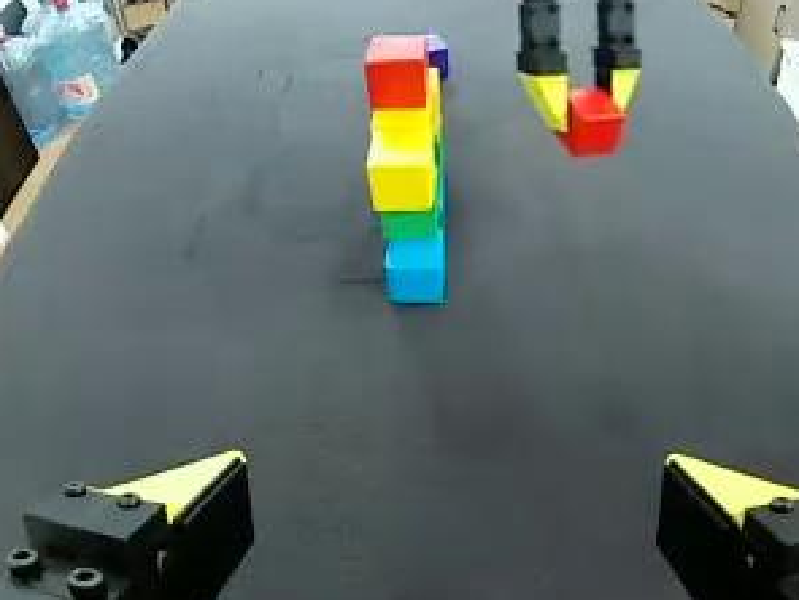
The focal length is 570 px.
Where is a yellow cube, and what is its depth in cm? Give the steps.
Pixel: (400, 155)
Edge pixels: (402, 131), (402, 209)
Apparent size = 209 - 131 = 78 px
Physical size ~ 4.0 cm
Depth = focal length * physical size / apparent size = 570 * 4.0 / 78 = 29.2 cm
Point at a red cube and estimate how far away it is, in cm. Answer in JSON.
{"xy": [400, 66], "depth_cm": 28.0}
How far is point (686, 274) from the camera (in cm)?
34.1
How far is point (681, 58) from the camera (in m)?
0.52
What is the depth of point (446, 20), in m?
0.56
